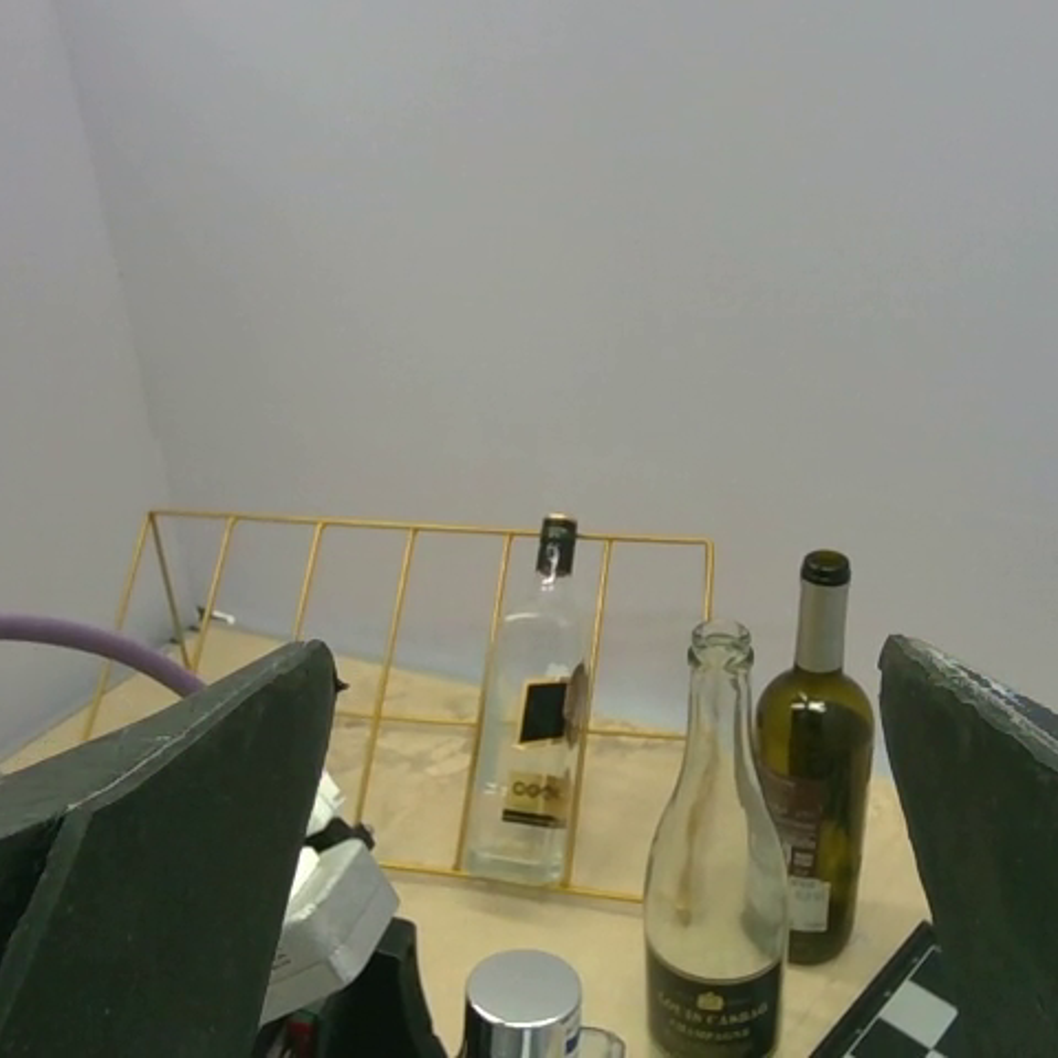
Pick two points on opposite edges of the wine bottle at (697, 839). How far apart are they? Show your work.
True size ≈ 6.7 cm
Edges: (653, 839), (779, 839)
Size in pixels = 779 - 653 = 126 px
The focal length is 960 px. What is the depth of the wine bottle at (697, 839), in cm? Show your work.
Depth = focal length · true size / size in pixels = 960 · 6.7 / 126 = 51.0 cm
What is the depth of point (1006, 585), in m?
0.753
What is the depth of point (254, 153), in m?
0.876
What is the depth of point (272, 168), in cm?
87.4
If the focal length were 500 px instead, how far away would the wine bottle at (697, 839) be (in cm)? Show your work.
Depth = focal length · true size / size in pixels = 500 · 6.7 / 126 = 26.6 cm
